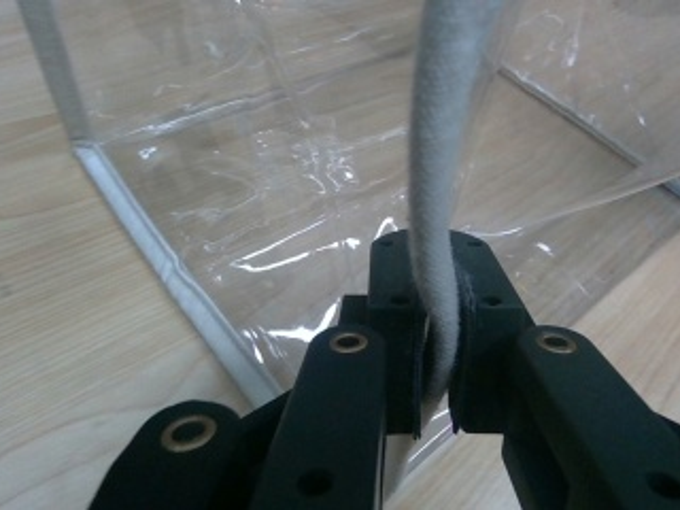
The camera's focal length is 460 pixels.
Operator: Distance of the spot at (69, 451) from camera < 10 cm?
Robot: No
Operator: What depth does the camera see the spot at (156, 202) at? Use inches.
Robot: 8.3 in
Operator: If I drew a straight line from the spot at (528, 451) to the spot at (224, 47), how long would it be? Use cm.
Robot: 29.2 cm
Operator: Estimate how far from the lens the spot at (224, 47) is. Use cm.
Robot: 29.1 cm
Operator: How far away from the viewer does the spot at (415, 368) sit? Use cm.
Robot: 8.0 cm
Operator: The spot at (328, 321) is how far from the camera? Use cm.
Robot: 18.0 cm
